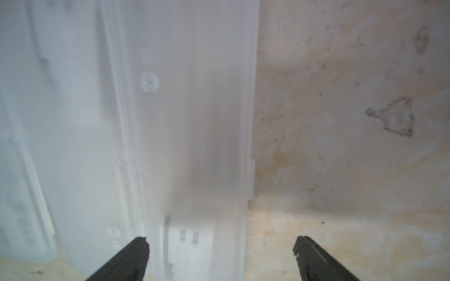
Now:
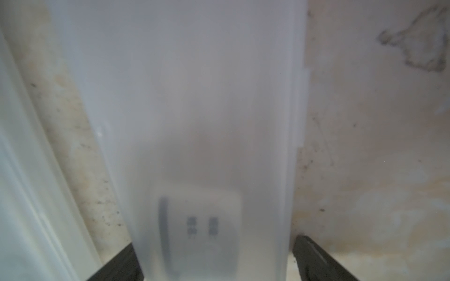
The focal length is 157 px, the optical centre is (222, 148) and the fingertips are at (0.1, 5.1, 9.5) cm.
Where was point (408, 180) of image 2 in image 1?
[389, 208]
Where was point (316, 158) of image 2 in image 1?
[320, 184]
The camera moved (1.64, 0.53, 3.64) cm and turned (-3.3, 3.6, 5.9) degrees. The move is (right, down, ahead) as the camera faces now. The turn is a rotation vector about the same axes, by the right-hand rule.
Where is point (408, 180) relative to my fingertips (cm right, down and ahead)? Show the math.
Match in image 1: (389, 208)
Lens distortion: small
Without the rotation = (389, 208) rotated by (3.3, -3.6, -5.9) degrees = (371, 179)
Parallax in x = 371 - 408 = -37 px
Pixels from centre = 371 - 222 = 149 px
Depth = (focal length * move right - pixels from centre * move ahead) / parallax = (157 * 1.64 - 149 * 3.64) / (-37) = (257.48 - 542.36) / (-37) = -284.88 / (-37) = 7.7 cm
Right of the camera ≈ 9.1 cm
Down from the camera ≈ 1.4 cm
From the fingertips = (right, down, depth) - fingertips = (9.1, 1.4, 7.7) - (0.1, 5.1, 9.5) = (9.0, -3.7, -1.8) cm
Would the fingertips close on that exact spot? no
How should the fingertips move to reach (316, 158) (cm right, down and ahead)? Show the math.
Match in image 1: (320, 184)
Lens distortion: small
Without the rotation = (320, 184) rotated by (3.3, -3.6, -5.9) degrees = (309, 164)
Parallax in x = 309 - 316 = -7 px, too small to triangulate
Depth ≈ 7.6 cm
Right of the camera = (x - centre x) * depth / focal length = (316 - 222) * 7.6 / 157 = 4.6 cm
Down from the camera = (y - centre y) * depth / focal length = (158 - 148) * 7.6 / 157 = 0.5 cm
From the fingertips = (right, down, depth) - fingertips = (4.6, 0.5, 7.6) - (0.1, 5.1, 9.5) = (4.5, -4.6, -1.9) cm
Would the fingertips close on that exact spot? no
